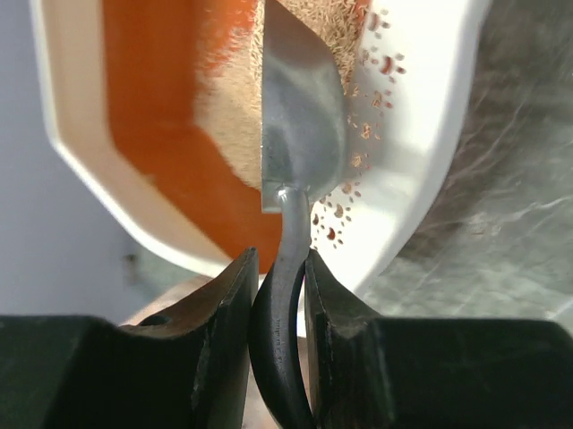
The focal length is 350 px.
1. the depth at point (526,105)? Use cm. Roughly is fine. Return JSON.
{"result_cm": 22}
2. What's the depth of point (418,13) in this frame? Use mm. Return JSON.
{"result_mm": 145}
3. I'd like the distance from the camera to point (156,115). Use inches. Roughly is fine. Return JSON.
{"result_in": 18}
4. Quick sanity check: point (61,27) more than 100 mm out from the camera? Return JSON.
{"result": true}
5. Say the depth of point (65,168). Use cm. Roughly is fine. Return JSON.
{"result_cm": 64}
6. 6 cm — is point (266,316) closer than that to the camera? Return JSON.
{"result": false}
